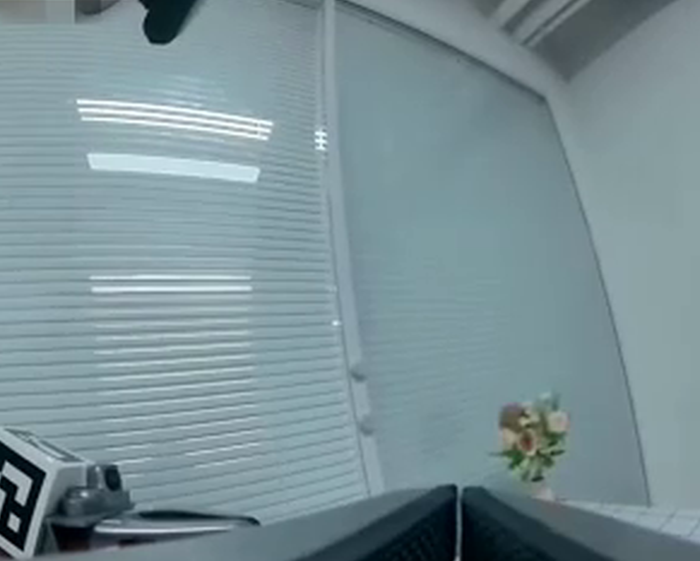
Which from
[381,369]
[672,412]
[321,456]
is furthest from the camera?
[672,412]

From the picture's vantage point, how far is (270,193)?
80.2 cm

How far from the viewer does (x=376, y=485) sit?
0.655 metres

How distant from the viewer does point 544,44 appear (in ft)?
5.817

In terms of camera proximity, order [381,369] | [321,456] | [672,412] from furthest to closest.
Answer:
[672,412] > [381,369] > [321,456]

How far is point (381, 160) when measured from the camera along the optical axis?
3.167 feet

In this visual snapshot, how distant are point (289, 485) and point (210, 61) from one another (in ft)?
3.114

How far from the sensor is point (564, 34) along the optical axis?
170.2cm

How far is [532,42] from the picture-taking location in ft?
5.202

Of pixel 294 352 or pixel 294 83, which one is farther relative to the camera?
pixel 294 83

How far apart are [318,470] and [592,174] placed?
1.692 meters

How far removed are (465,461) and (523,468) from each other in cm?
22.1

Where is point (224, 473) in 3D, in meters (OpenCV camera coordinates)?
(-0.227, 0.317, 0.589)

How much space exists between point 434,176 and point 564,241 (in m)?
0.593

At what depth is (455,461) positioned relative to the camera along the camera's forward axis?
752mm

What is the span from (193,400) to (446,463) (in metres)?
0.537

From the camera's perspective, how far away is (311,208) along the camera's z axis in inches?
32.63

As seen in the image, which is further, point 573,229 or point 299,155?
point 573,229

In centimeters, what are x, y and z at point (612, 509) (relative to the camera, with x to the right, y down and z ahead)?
(55.3, 51.9, 57.3)

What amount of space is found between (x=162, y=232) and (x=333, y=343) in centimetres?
38.7

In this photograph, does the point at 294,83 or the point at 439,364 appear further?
the point at 294,83

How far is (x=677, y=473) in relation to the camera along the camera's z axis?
914 mm

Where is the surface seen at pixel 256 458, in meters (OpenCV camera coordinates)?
(-0.176, 0.305, 0.616)
